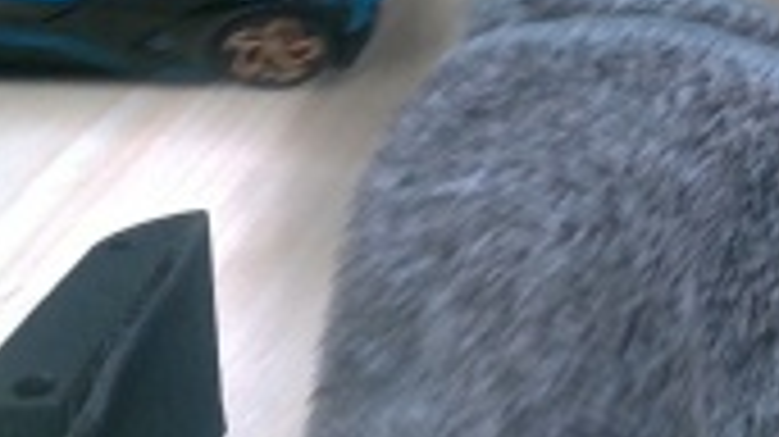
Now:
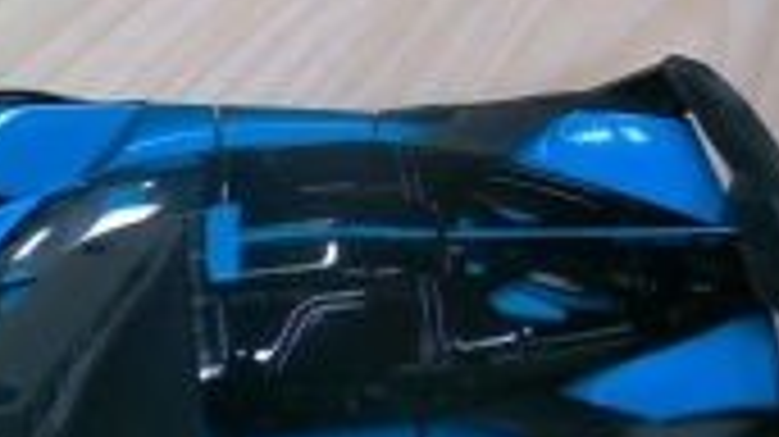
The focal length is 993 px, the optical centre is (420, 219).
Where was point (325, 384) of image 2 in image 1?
out of view
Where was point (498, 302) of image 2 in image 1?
out of view
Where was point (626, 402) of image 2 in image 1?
out of view
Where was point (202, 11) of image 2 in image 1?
out of view
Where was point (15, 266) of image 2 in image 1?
out of view
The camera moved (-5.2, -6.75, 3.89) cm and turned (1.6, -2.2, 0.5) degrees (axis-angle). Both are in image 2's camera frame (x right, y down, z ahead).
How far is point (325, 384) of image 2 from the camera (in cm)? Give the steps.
Same point in image 1: out of view, so can't triangulate
Depth ~ 12.7 cm
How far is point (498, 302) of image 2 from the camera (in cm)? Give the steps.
Same point in image 1: out of view, so can't triangulate
Depth ~ 13.5 cm
